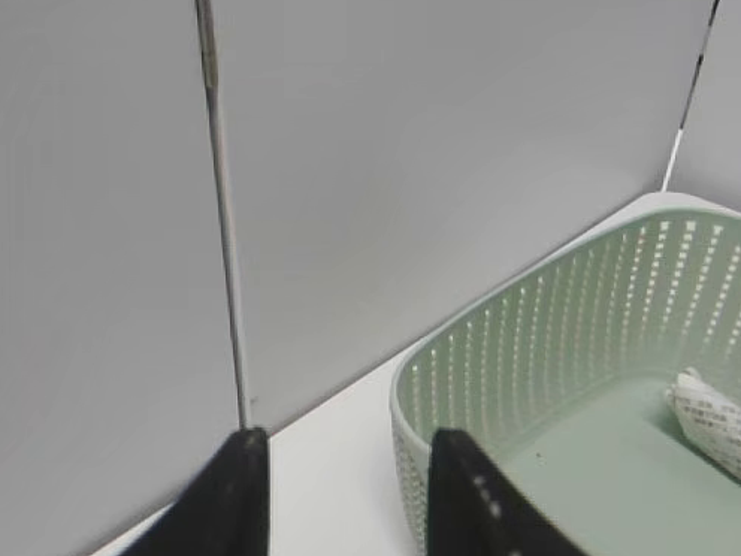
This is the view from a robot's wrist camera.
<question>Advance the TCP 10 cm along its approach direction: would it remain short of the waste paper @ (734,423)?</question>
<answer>yes</answer>
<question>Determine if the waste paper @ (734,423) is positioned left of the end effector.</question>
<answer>no</answer>
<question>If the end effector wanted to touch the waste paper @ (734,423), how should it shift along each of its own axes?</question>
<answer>right 21.4 cm, then down 13.9 cm, then forward 25.1 cm</answer>
